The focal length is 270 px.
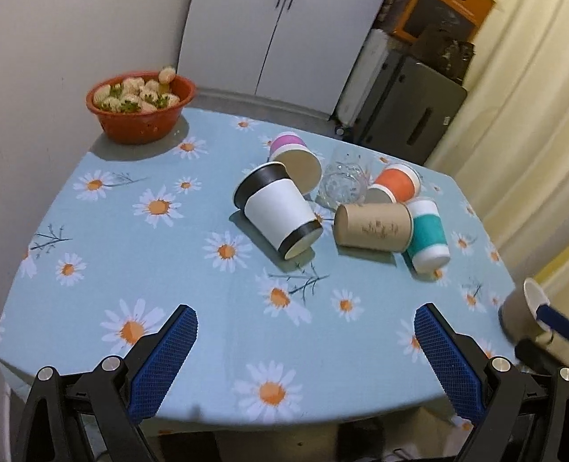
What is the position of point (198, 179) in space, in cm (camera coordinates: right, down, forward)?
(-12.0, -7.2, 36.2)

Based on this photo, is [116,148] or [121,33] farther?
[121,33]

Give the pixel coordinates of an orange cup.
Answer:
(397, 183)

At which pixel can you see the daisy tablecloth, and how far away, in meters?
[165, 271], 0.258 meters

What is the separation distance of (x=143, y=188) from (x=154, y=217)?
0.056 m

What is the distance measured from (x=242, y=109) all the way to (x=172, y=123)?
4.016 ft

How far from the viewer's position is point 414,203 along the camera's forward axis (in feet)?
1.168

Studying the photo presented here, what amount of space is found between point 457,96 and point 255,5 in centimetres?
115.3

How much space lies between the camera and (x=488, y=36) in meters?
0.814

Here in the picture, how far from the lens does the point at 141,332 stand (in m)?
0.211

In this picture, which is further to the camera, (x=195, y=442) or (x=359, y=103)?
(x=359, y=103)

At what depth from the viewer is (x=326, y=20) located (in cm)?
116.7

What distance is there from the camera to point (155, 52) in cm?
99.9

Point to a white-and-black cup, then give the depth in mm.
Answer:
(277, 211), 284 mm

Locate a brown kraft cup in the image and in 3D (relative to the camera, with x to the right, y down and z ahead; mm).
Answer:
[372, 228], at (106, -4, 317)

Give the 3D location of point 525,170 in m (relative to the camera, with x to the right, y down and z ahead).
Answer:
(0.937, -0.242, 0.736)

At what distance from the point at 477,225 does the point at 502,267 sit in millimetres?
119

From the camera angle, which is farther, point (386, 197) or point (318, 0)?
point (318, 0)

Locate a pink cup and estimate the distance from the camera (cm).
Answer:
(295,157), 34.5 cm

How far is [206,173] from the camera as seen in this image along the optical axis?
37.2 centimetres

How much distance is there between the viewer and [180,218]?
308mm

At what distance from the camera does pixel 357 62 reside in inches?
54.43

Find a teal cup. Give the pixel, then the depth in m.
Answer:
(425,240), 0.331 m
